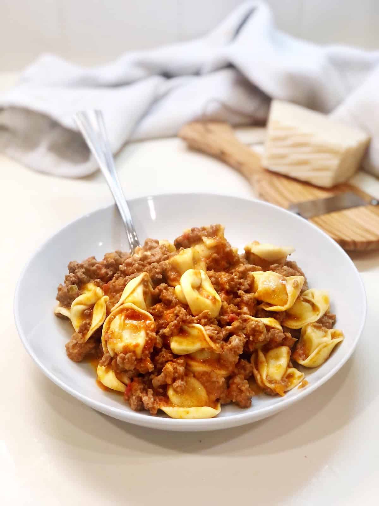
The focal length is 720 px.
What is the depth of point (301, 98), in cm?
68.4
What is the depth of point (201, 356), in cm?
38.3
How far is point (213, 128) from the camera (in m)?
0.672
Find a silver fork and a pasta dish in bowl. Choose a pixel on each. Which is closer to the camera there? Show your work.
Silver fork: pixel (106, 165), depth ≈ 53.7 cm
Pasta dish in bowl: pixel (191, 312), depth ≈ 39.4 cm
Depths: 39.4 < 53.7
Answer: pasta dish in bowl
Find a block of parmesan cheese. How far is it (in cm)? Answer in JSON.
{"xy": [312, 145], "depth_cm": 59.1}
